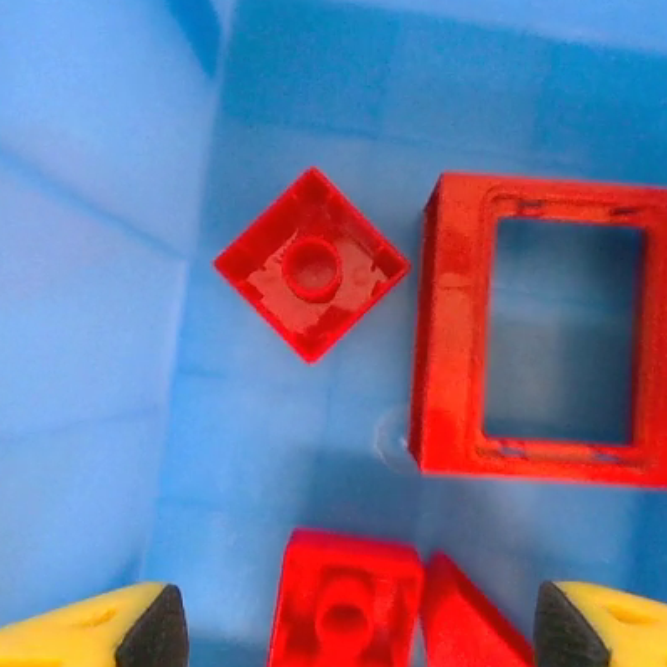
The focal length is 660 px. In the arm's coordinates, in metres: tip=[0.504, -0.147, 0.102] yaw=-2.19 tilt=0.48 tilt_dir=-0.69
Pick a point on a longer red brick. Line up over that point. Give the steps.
Longer red brick: pixel (339, 652)
Spot straight below the gripper: (346, 512)
Gap right in the image ≈ -0.001 m
Gap up in the image ≈ -0.028 m
Image right, in the arm's axes = (cos(yaw), sin(yaw)) = (cos(-2.19), sin(-2.19)) = (-0.580, -0.814)
Image up, in the arm's axes = (-sin(yaw), cos(yaw)) = (0.814, -0.580)
Move = gap right * image right + gap up * image up = -0.001 * (-0.580, -0.814) + (-0.028) * (0.814, -0.580) = (-0.022, 0.017) m
New position = tip + move = (0.504, -0.147) + (-0.022, 0.017) = (0.482, -0.130) m
Length of the move = sqrt((-0.022)^2 + 0.017^2) = 0.028 m
Lined up to begin with (within 0.02 m)? 0.028 >= 0.02, so no
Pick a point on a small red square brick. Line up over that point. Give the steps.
Small red square brick: pixel (310, 265)
Spot straight below the gripper: (346, 512)
Gap right in the image ≈ -0.008 m
Gap up in the image ≈ 0.061 m
Image right, in the arm's axes = (cos(yaw), sin(yaw)) = (cos(-2.19), sin(-2.19)) = (-0.580, -0.814)
Image up, in the arm's axes = (-sin(yaw), cos(yaw)) = (0.814, -0.580)
Move = gap right * image right + gap up * image up = -0.008 * (-0.580, -0.814) + 0.061 * (0.814, -0.580) = (0.054, -0.029) m
New position = tip + move = (0.504, -0.147) + (0.054, -0.029) = (0.558, -0.176) m
Length of the move = sqrt(0.054^2 + (-0.029)^2) = 0.061 m
Lined up to begin with (within 0.02 m)? 0.061 >= 0.02, so no
